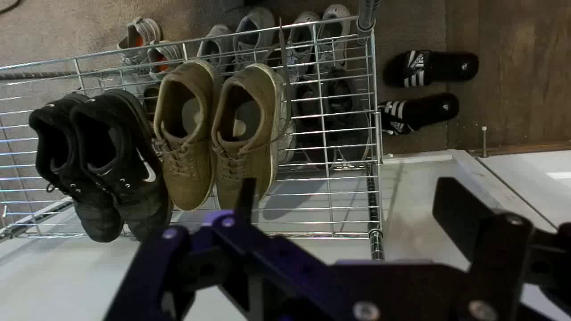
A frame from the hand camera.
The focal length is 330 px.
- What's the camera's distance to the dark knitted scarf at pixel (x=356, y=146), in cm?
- Not in frame.
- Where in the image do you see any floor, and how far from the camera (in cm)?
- (x=512, y=102), 105.0 centimetres
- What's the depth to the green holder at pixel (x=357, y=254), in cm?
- Green holder not found.
